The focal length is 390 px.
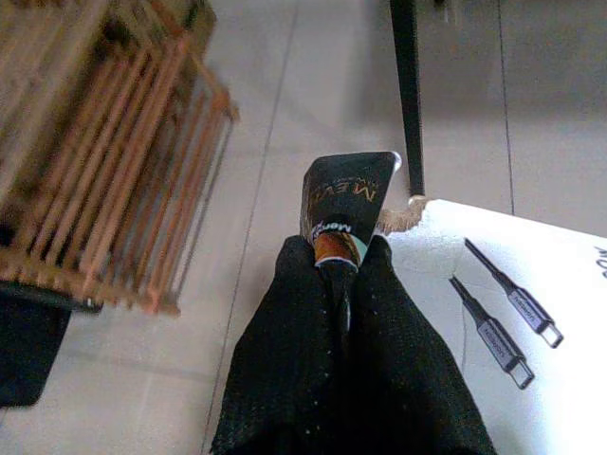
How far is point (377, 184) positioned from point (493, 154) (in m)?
0.790

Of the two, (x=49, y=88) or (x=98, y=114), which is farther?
(x=98, y=114)

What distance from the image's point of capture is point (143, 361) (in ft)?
2.787

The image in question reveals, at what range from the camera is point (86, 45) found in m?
0.609

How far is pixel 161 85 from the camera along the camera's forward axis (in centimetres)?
78.1

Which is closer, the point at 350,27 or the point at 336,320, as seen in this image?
the point at 336,320

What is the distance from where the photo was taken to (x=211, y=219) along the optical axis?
930 millimetres

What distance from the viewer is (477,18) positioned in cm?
91.9

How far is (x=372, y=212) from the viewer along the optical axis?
0.306ft

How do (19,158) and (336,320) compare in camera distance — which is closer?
(336,320)

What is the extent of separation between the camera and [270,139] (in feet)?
3.173

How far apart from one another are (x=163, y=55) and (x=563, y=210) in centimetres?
93.8

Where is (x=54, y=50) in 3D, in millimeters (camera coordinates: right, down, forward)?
(-405, -282, 630)

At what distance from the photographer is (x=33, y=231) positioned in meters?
0.736

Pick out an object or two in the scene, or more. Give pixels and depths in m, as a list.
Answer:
- dark printed wrapper (346, 194): 0.098 m

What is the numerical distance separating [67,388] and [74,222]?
432 mm

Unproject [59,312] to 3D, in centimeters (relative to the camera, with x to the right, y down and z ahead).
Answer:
(-58.2, 21.4, 92.2)

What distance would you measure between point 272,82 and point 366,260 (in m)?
1.036
